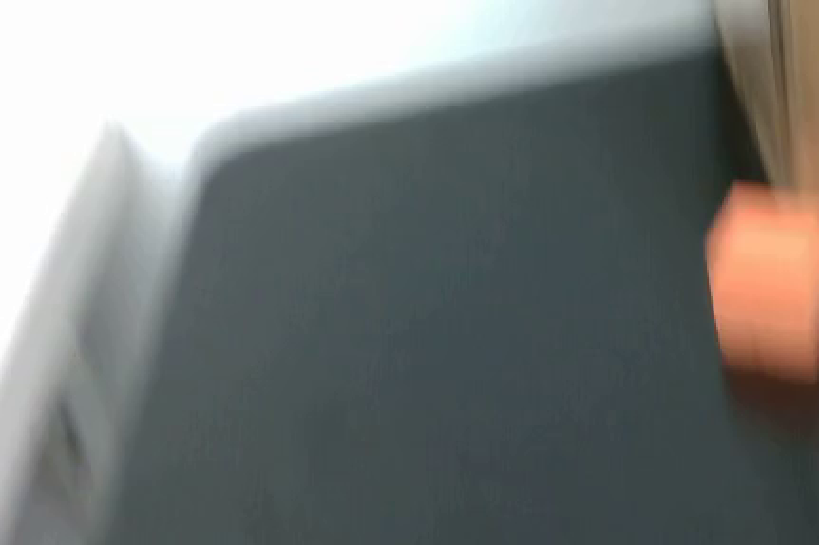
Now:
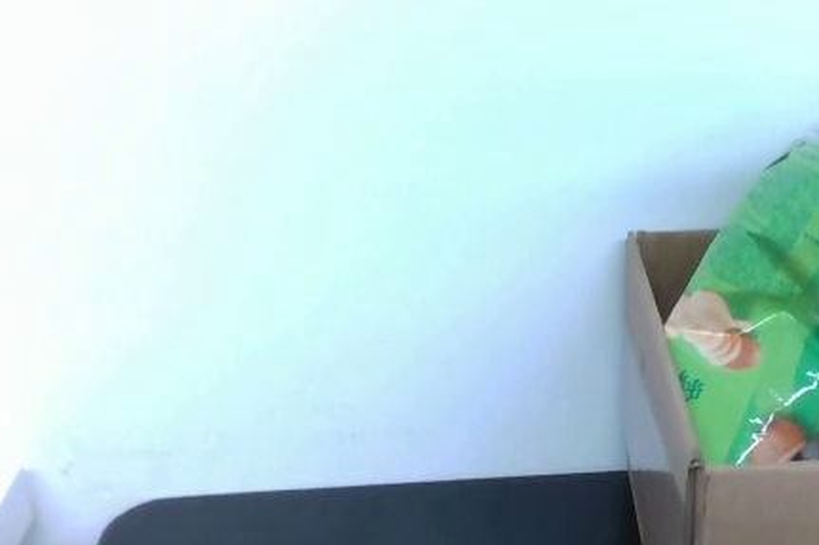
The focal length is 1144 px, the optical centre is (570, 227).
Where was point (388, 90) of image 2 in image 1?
out of view
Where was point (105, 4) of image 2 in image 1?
out of view
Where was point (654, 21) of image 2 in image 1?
out of view
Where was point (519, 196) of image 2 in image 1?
out of view
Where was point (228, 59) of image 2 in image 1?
out of view
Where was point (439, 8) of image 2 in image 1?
out of view
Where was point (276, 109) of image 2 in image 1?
out of view
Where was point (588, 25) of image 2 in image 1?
out of view
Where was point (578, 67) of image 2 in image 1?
out of view
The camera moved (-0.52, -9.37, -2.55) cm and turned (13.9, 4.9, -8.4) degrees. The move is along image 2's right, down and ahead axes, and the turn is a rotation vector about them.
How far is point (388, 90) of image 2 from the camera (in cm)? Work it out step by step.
Same point in image 1: out of view, so can't triangulate
Estimated depth ≈ 54.8 cm
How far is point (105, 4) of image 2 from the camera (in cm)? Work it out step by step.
Same point in image 1: out of view, so can't triangulate
Estimated depth ≈ 52.0 cm
